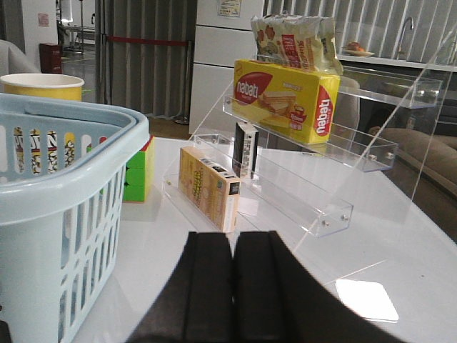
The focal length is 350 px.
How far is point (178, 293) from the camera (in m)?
0.082
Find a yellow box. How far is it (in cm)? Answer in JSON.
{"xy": [289, 100], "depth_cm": 48.3}
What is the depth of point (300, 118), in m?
0.471
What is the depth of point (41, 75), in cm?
60.0
